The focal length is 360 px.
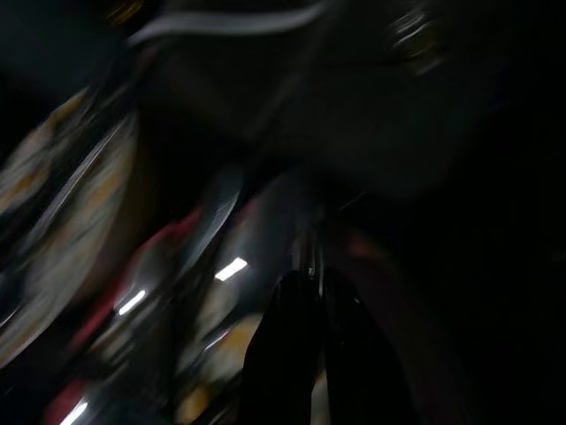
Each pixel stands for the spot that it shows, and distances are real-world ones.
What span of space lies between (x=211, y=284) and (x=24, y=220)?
153 millimetres

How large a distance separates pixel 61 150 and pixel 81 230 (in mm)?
71

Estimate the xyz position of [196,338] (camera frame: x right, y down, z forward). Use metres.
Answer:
(-0.040, 0.055, 0.156)

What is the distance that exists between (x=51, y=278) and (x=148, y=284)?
63 mm

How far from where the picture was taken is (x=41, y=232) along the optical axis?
21.8cm

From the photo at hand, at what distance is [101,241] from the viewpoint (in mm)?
192

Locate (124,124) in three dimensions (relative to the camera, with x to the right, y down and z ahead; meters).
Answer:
(-0.096, -0.052, 0.209)

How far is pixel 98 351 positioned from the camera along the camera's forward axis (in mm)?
191

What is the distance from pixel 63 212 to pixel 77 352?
0.083 metres

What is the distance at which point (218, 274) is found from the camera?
0.526 feet

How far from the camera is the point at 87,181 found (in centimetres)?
21.1

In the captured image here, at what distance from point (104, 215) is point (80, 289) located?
0.043 meters

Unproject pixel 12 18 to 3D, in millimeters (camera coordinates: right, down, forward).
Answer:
(-230, -163, 296)

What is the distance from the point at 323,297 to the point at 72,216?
7.07 inches

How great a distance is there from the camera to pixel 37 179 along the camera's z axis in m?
0.236

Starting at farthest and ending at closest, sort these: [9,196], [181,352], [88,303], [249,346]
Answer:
[9,196], [88,303], [181,352], [249,346]

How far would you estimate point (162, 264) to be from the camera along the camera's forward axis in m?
0.184

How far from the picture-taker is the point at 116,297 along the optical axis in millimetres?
198

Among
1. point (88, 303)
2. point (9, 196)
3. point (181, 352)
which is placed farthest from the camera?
point (9, 196)

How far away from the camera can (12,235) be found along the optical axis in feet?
0.751

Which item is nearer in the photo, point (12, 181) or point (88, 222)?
point (88, 222)

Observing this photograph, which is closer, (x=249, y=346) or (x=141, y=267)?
(x=249, y=346)
